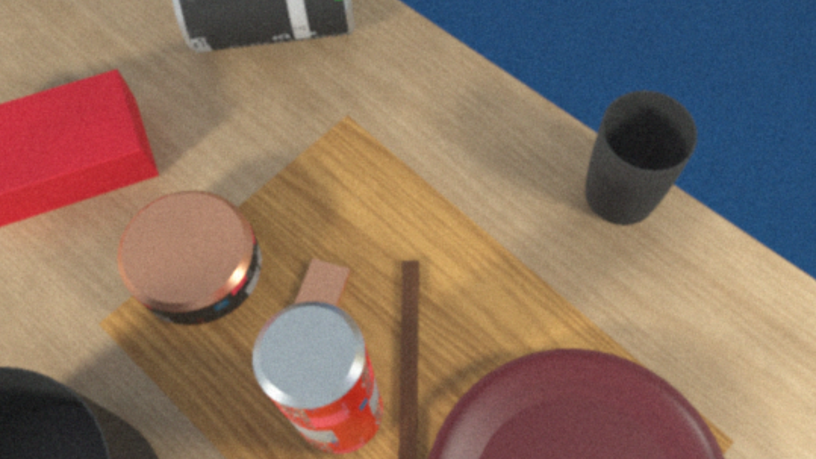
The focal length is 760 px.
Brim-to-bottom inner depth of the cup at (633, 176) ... 0.071 m
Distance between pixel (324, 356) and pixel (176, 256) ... 0.177 m
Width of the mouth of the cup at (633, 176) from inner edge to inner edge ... 0.057 m
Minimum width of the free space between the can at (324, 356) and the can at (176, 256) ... 0.072 m
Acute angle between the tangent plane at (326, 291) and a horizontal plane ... 0°
